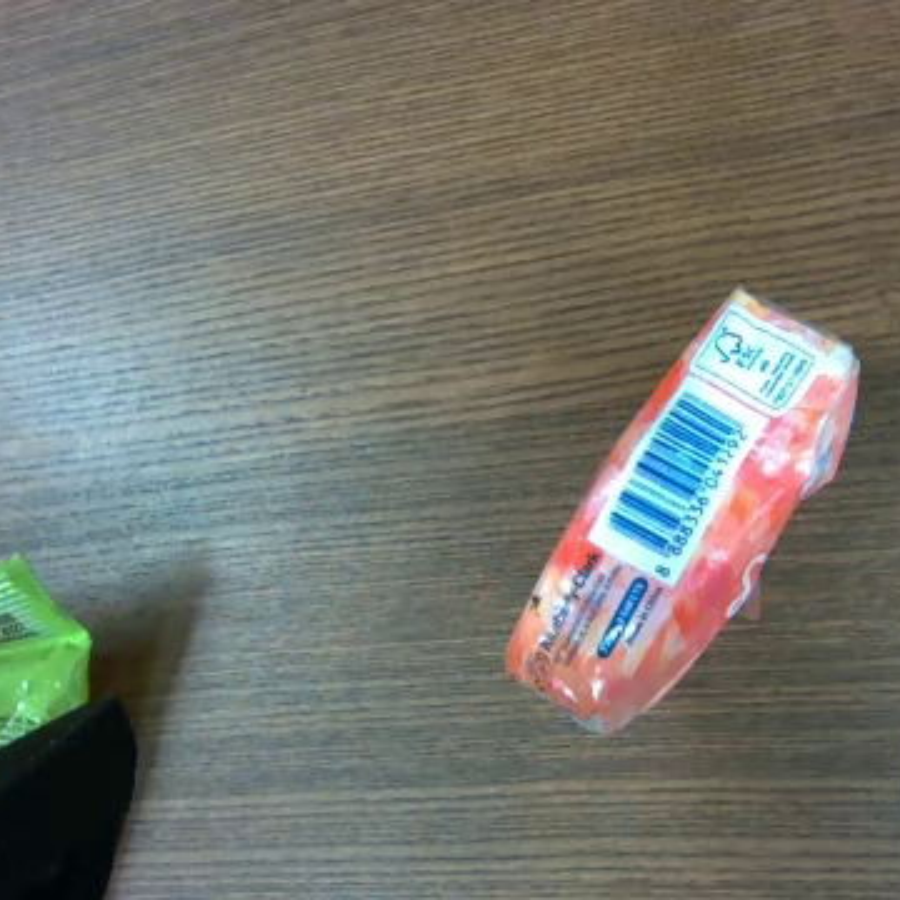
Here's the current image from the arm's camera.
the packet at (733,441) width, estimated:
3cm.
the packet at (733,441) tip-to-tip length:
7cm.
